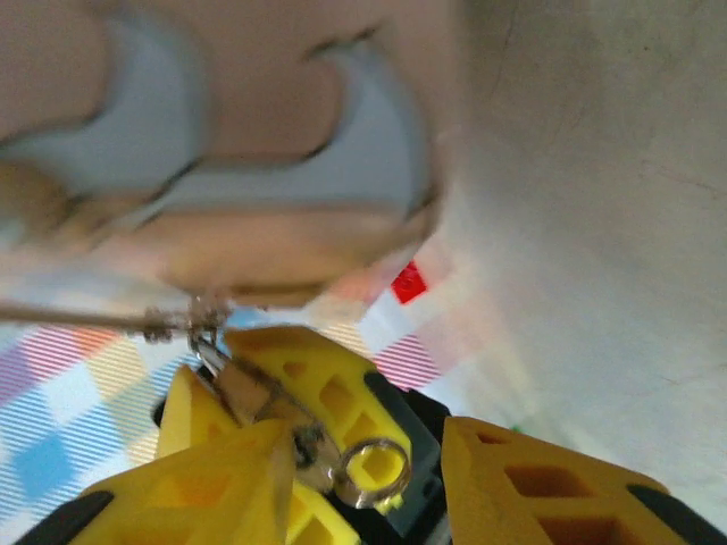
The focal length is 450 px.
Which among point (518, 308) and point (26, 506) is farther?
point (26, 506)

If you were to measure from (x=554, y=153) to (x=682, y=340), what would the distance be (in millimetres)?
76

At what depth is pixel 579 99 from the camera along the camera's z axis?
0.132 metres

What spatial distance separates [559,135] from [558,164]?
0.039ft

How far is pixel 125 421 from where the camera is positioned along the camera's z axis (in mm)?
756

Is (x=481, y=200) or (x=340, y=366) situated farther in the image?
(x=481, y=200)

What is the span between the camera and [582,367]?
9.00 inches

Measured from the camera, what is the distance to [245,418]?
0.098m

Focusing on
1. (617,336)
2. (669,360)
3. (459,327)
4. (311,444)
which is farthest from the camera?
(459,327)

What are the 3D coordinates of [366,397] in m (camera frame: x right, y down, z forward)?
(0.002, 0.033, 0.117)

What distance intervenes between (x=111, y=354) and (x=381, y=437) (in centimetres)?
80.5

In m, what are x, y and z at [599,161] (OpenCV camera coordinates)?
(0.075, -0.035, 0.139)

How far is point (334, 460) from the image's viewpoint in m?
0.101

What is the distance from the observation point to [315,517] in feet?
0.363

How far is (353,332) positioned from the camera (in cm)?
78.0

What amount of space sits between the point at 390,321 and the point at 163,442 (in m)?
0.680

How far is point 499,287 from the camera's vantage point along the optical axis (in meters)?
0.273

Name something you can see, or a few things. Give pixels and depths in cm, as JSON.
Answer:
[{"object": "brass padlock", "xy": [244, 392], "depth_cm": 10.1}, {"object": "small silvery key", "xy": [312, 454], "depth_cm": 9.8}]
